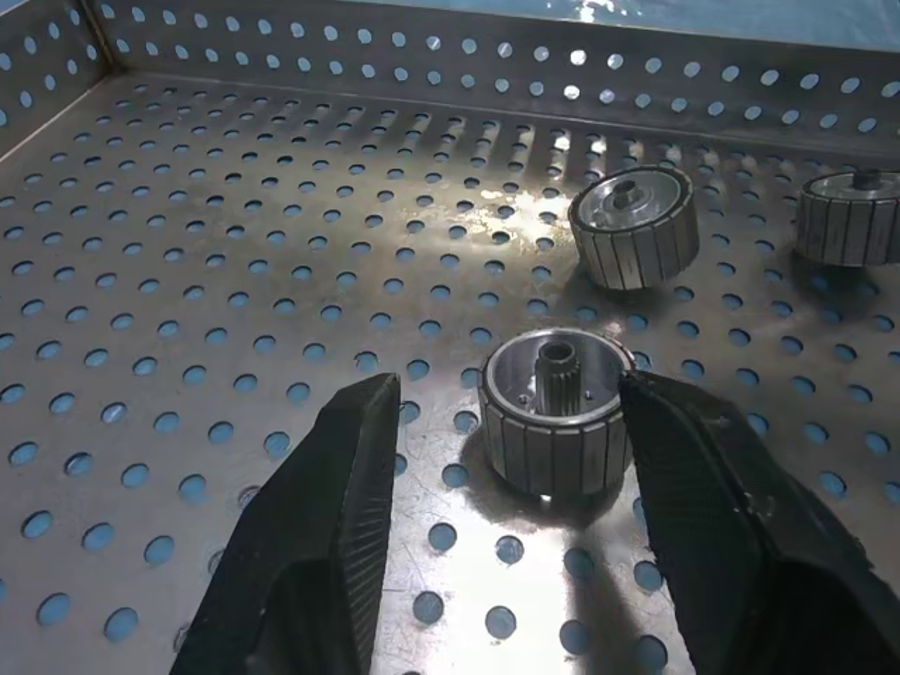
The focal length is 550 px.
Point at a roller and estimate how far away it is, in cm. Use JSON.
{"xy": [556, 423], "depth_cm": 11.2}
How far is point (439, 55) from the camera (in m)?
0.233
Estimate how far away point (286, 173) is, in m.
0.210
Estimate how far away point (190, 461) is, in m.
0.132
